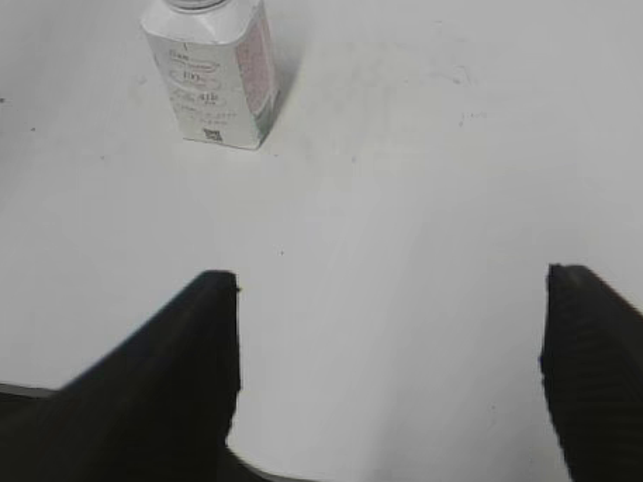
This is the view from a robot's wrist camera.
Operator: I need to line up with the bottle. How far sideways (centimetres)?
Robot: 9.3 to the left
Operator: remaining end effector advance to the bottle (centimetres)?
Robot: 26.4
